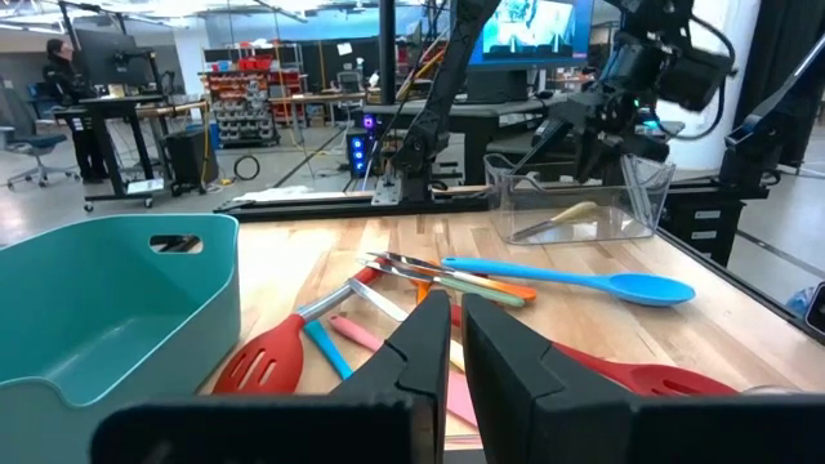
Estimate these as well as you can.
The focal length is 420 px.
[request] Compute the distance along the gripper's forward axis from the finger tips to the blue spoon located at (646, 289). Measure in centimetres.
[reply] Approximately 32.8 centimetres.
[request] The gripper needs to line up with the blue spoon located at (646, 289); what side-to-side move does that take? Measure in centimetres.
[reply] Right 25.1 centimetres.
